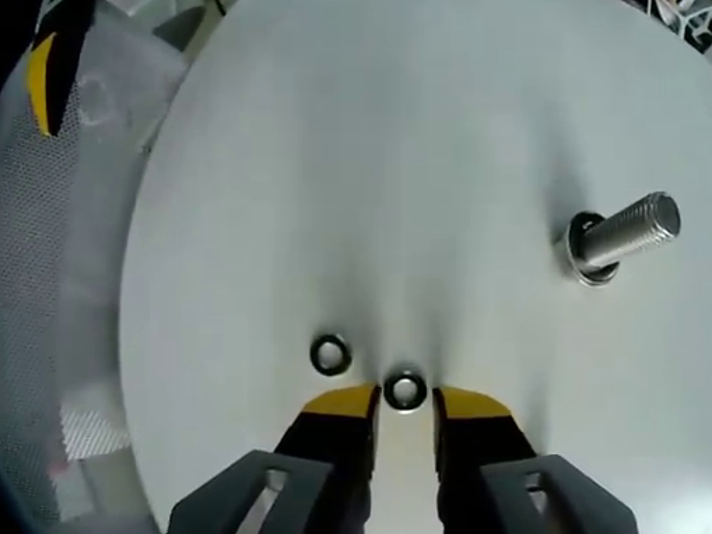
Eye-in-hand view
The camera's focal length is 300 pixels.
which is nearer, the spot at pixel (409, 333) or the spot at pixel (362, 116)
The spot at pixel (409, 333).

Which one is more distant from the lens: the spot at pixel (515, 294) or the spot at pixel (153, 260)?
The spot at pixel (153, 260).

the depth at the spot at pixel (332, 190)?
147 mm.

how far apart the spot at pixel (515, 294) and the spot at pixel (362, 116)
126 mm.

